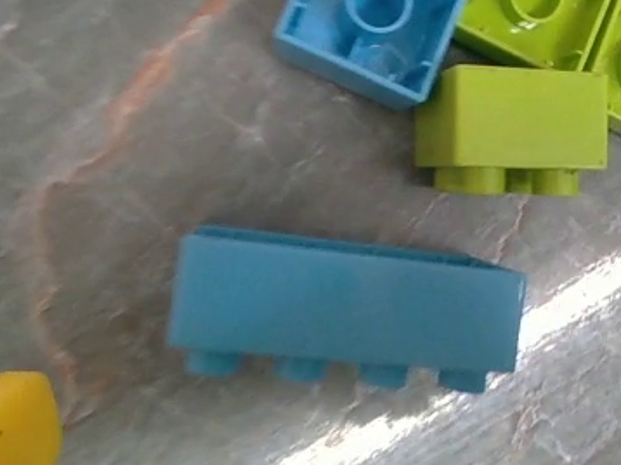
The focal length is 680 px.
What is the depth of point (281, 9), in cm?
15.3
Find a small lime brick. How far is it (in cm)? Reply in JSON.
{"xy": [510, 129], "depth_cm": 13.0}
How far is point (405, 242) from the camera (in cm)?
15.6
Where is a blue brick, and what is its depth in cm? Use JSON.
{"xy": [346, 302], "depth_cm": 12.2}
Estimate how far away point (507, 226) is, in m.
0.162
